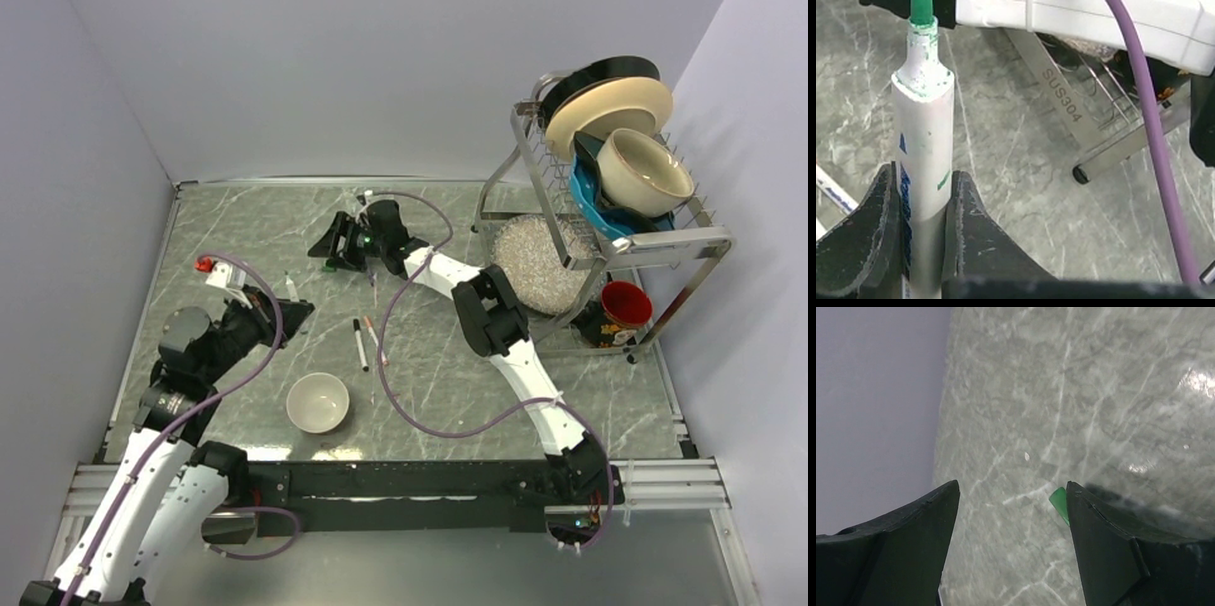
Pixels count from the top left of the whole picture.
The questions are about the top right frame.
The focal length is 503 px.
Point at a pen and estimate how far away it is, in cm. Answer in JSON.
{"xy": [923, 157], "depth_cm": 10.4}
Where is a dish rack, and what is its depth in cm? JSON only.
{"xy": [1082, 111], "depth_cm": 53.0}
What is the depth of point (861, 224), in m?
0.10
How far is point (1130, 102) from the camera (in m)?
0.68
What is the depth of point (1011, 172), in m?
0.53
